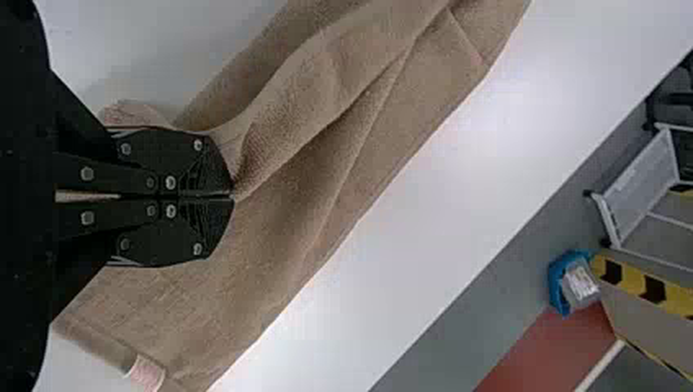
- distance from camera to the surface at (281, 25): 26 cm
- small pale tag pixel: (147, 373)
